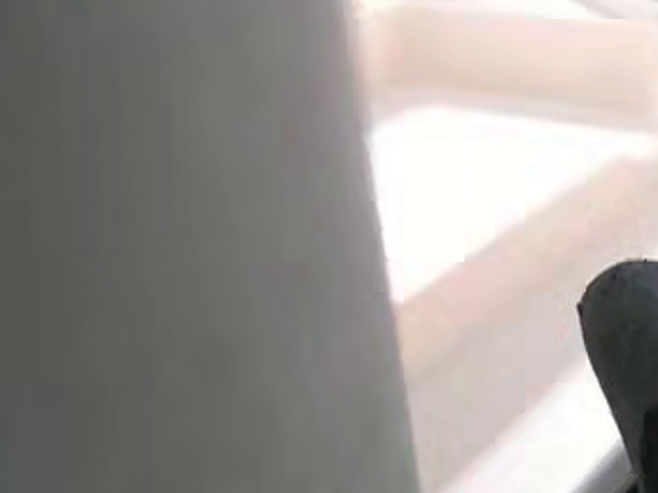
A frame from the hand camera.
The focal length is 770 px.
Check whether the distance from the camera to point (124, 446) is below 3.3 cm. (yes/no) no
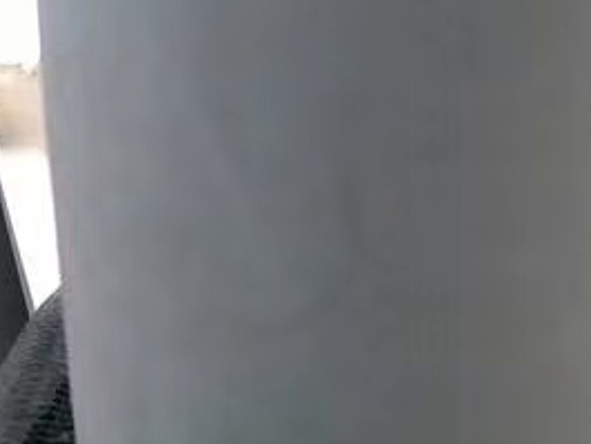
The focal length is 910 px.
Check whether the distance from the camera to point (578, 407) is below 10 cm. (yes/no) yes
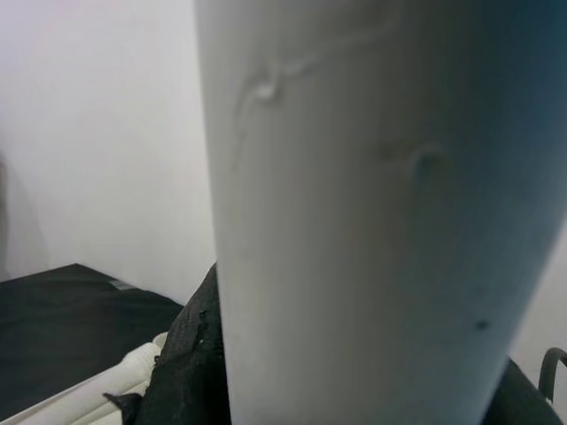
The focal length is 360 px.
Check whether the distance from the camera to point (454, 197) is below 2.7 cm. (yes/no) no
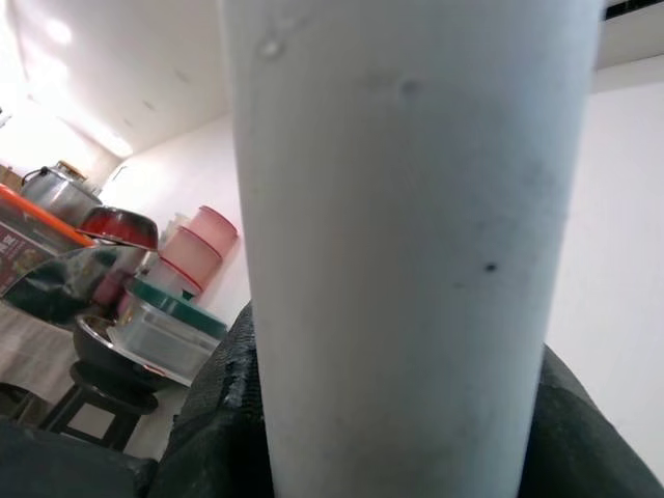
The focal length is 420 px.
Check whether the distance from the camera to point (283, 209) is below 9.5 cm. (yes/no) yes
